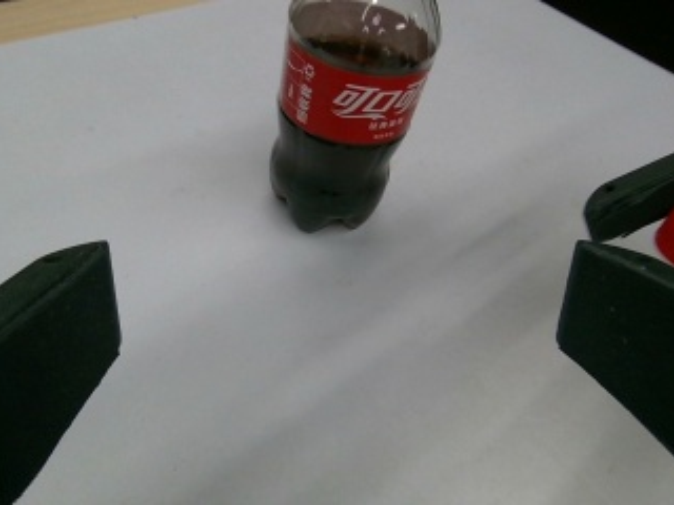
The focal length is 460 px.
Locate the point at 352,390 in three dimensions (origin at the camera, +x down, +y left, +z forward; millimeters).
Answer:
(59, -6, 197)

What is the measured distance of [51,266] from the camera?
0.242 feet

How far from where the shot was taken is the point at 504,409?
20.6cm

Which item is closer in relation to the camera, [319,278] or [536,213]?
[319,278]

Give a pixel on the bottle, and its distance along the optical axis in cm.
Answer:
(348, 110), 18.1 cm

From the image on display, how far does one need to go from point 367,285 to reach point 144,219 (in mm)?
119

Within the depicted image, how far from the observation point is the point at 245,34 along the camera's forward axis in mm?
352

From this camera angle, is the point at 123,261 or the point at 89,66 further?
the point at 89,66

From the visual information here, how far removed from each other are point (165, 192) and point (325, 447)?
0.15m

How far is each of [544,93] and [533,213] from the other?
15.0 cm

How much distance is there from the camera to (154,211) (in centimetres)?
23.3

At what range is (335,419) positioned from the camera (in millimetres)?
188

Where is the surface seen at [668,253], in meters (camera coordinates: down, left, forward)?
(0.000, -0.106, 0.153)

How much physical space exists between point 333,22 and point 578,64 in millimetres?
354

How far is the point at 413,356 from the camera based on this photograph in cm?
21.3

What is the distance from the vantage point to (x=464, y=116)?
34.0cm

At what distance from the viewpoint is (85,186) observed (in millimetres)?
234

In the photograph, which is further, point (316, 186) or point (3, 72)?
point (3, 72)
